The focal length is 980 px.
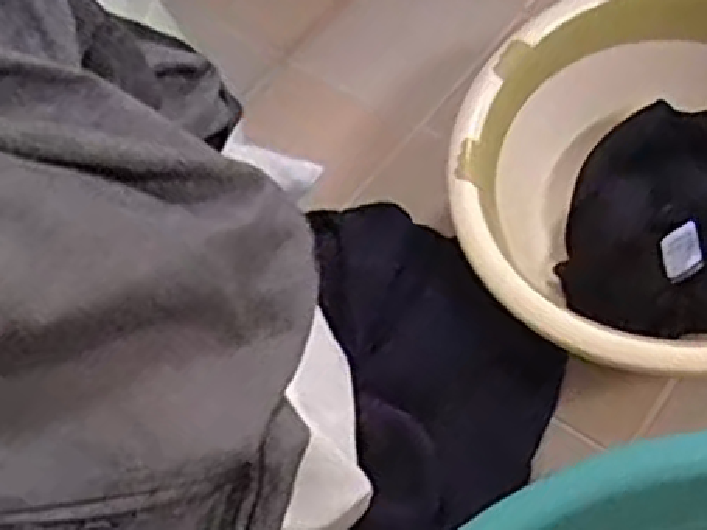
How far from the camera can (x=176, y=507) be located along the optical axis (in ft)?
1.310

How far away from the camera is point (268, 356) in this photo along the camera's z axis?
0.422 meters

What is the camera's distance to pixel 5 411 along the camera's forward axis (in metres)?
0.387

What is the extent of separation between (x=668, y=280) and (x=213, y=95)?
11.82 inches

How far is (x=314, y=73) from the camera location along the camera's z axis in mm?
908

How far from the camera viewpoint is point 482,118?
66.1cm

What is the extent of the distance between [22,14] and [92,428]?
0.197 metres

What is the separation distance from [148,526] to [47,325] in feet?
0.276

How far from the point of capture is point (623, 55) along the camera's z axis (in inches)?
27.33

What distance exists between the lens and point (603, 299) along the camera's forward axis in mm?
646

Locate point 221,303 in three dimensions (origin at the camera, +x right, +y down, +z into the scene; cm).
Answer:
(-4.6, 1.5, 40.9)

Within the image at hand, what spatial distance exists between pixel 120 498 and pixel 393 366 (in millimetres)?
293

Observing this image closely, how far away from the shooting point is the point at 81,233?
1.255 feet

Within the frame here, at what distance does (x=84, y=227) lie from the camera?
15.11 inches

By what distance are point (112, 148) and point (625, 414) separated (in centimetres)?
38.7

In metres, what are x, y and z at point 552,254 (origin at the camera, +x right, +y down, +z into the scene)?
(0.143, -0.008, 0.694)

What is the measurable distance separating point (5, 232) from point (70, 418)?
0.071 metres

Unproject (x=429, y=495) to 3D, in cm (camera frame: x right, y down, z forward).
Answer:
(5.1, 14.3, 62.6)
